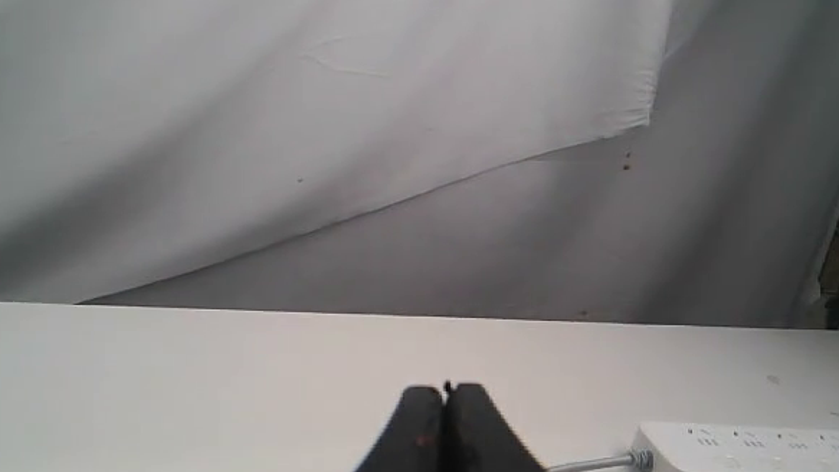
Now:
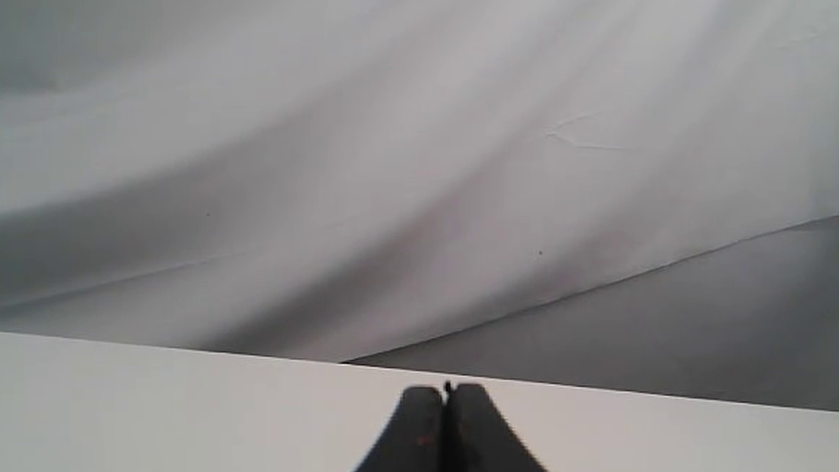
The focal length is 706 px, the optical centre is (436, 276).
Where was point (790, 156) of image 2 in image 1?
[529, 90]
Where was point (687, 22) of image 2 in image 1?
out of view
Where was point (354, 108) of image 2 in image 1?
[76, 11]
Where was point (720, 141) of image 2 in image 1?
[469, 73]
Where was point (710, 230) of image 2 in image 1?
[461, 159]
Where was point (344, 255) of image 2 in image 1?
[75, 182]
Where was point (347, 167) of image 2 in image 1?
[71, 80]
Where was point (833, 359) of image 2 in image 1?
[564, 275]
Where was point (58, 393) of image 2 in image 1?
out of view
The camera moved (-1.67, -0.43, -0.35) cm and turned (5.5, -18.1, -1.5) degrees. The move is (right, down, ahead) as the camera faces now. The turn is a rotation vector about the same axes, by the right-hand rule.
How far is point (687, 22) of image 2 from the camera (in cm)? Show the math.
Match in image 1: out of view, so can't triangulate
Estimated depth: about 86.4 cm
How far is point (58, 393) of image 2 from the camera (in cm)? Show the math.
Match in image 1: out of view, so can't triangulate
Estimated depth: about 61.3 cm
